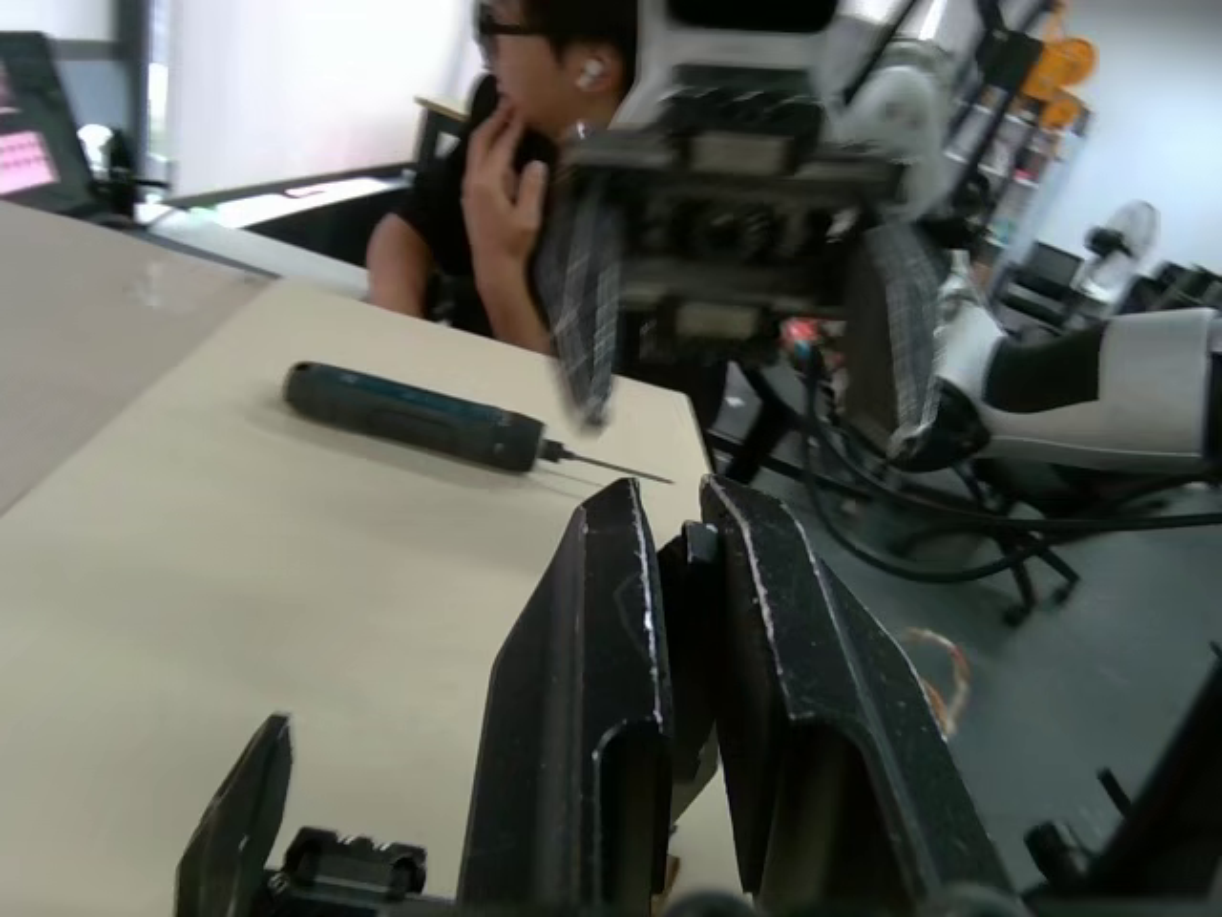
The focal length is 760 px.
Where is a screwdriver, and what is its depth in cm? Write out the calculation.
Position in the image: (411, 415)
Endpoints: (470, 461), (485, 406)
Span in the image = √((485 − 470)² + (461 − 406)²) = 57 px
True span ≈ 3.7 cm
Depth = focal length × true span ÷ span in the image = 760 × 3.7 ÷ 57 = 49.3 cm
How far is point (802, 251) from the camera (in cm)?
16.6
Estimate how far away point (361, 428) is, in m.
0.473
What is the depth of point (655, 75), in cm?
18.1
